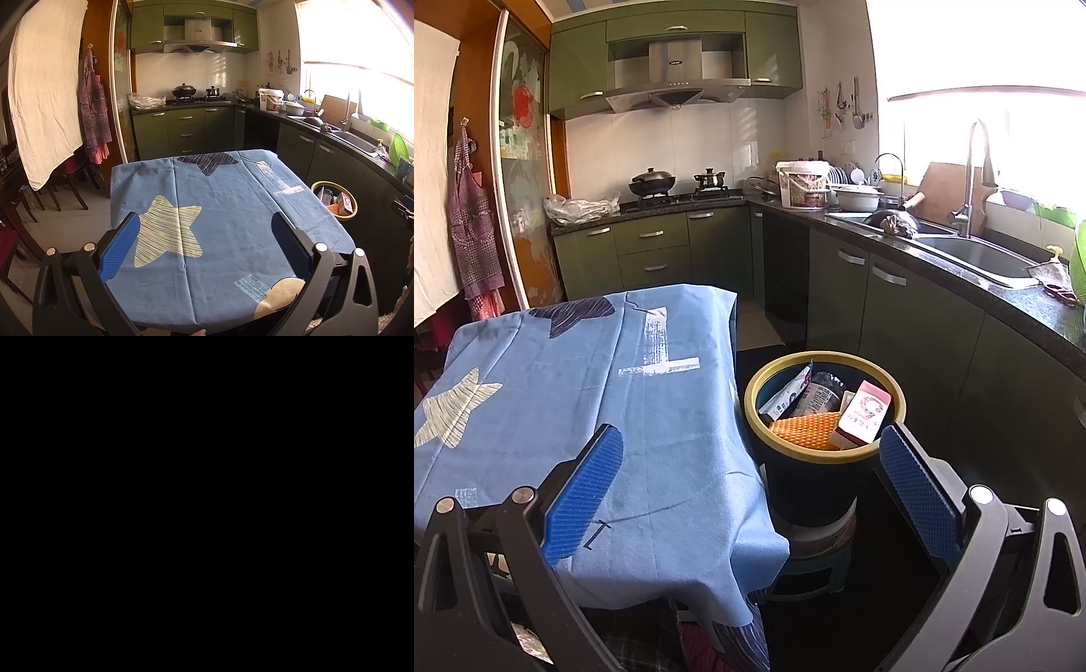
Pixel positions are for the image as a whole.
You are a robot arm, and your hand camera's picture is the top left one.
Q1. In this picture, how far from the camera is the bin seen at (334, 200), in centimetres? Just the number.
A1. 49.2

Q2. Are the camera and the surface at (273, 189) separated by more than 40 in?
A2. No

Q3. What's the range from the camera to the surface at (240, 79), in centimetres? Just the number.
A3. 224.5

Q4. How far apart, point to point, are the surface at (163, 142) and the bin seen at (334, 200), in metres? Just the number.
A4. 1.825

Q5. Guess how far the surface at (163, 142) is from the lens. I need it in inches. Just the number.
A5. 75.2

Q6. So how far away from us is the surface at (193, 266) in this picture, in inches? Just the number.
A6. 10.2

